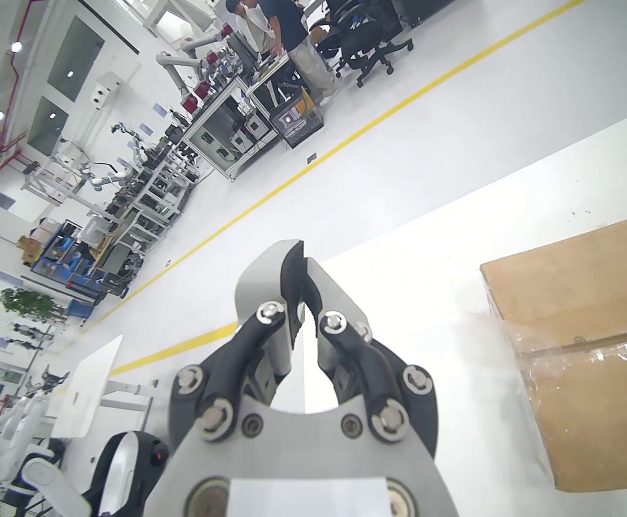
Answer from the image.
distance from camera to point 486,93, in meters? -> 1.385 meters.
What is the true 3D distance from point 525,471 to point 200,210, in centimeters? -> 424.6 centimeters.
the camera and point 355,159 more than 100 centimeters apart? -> Yes.
